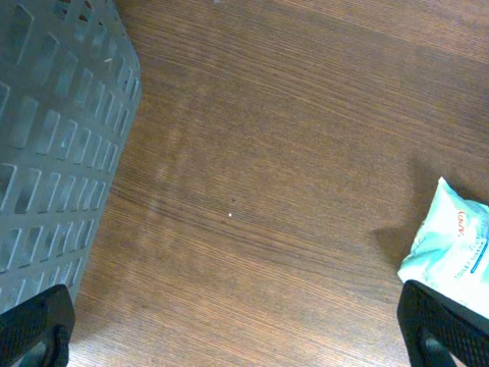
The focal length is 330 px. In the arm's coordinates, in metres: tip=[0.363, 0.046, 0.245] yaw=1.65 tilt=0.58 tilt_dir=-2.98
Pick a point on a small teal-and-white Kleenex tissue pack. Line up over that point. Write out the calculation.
Small teal-and-white Kleenex tissue pack: at (448, 261)
Going straight down, the gripper lands at: (251, 246)
Offset right in the picture: about 0.183 m
Offset up in the picture: about -0.010 m
Picture right, in the arm's axes = (cos(yaw), sin(yaw)) = (cos(1.65), sin(1.65)) = (-0.079, 0.997)
Picture up, in the arm's axes = (-sin(yaw), cos(yaw)) = (-0.997, -0.079)
Move = offset right * picture right + offset up * picture up = 0.183 * (-0.079, 0.997) + (-0.010) * (-0.997, -0.079) = (-0.004, 0.183) m
Target = tip + move = (0.363, 0.046) + (-0.004, 0.183) = (0.359, 0.229) m
Distance to move = sqrt((-0.004)^2 + 0.183^2) = 0.183 m
Lined up already (within 0.02 m)? 0.183 >= 0.02, so no
